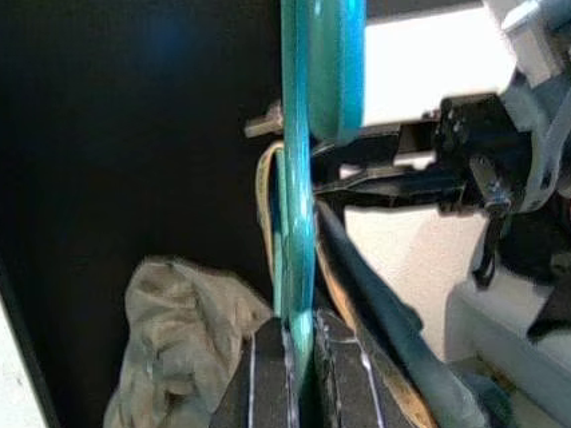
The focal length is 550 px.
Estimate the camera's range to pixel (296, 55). Approx. 89 mm
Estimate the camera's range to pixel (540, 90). Approx. 261 mm
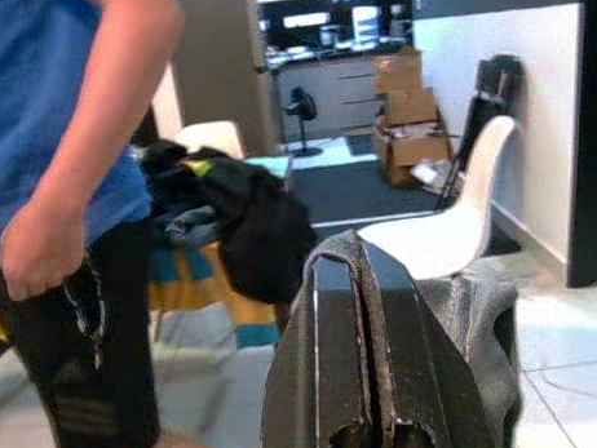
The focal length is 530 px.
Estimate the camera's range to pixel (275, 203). Approx. 1017 mm
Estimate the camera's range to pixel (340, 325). Approx. 80 mm
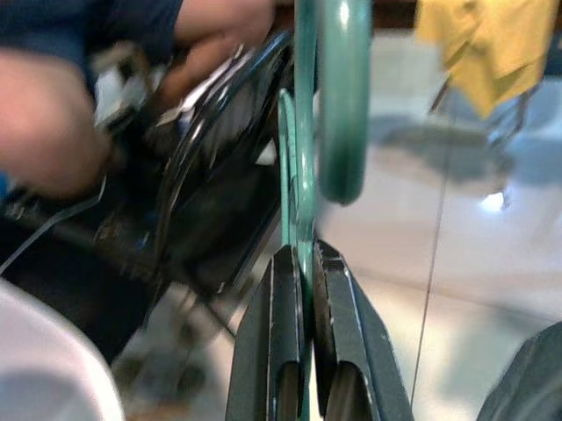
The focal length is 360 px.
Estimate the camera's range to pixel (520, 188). Approx. 1069 mm
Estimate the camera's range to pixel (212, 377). Approx. 846 mm
